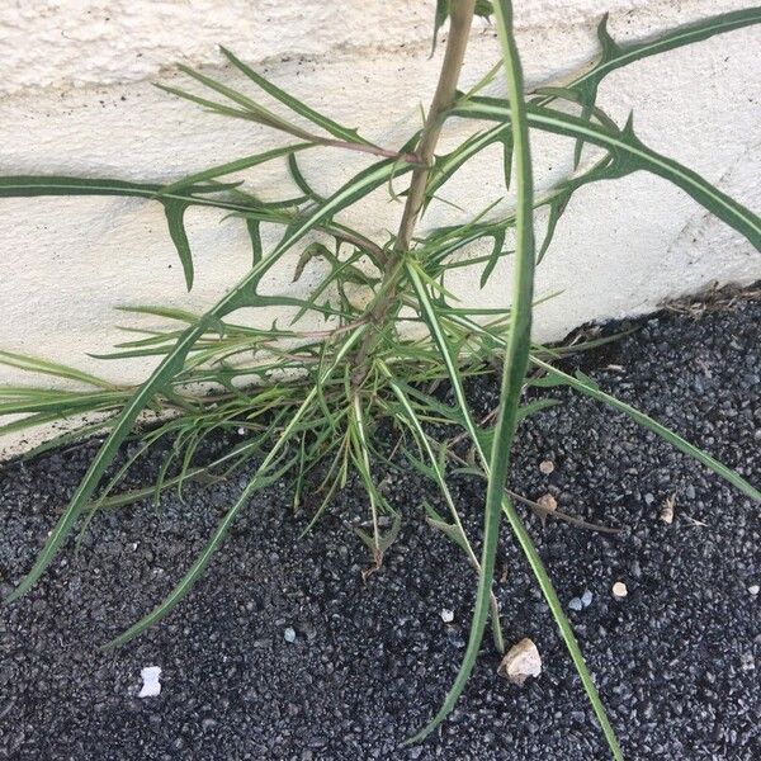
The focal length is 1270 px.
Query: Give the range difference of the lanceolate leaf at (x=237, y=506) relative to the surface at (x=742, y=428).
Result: -12.7 cm
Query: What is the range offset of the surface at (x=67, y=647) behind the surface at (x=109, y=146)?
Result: 15.6 cm
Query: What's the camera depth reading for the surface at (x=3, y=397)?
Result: 58.3 cm
